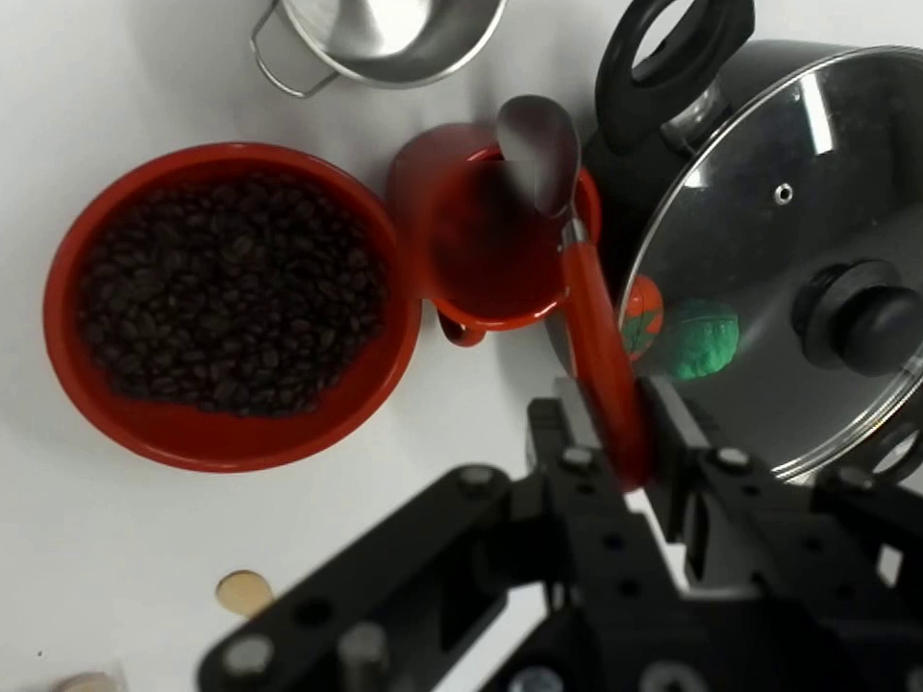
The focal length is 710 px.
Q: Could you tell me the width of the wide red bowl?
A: 15.2 centimetres.
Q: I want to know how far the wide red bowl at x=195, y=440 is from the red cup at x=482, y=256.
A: 16.3 centimetres.
